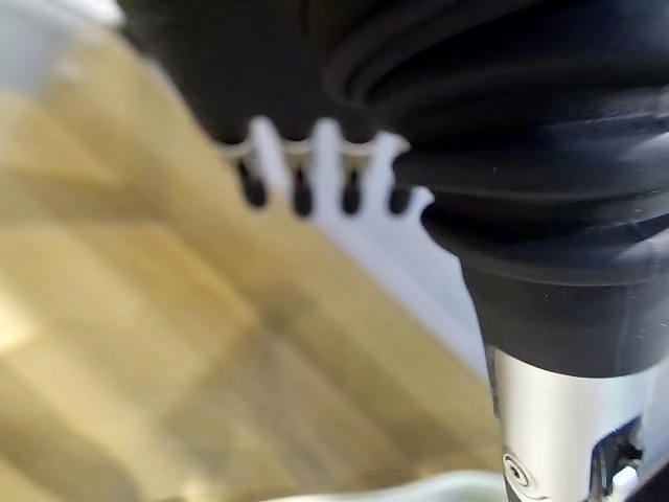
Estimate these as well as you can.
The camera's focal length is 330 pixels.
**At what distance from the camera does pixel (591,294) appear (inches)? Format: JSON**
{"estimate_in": 2.8}

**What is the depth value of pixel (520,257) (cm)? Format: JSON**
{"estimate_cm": 6.6}

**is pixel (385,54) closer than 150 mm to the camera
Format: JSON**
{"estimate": true}

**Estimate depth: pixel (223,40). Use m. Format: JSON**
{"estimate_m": 0.072}

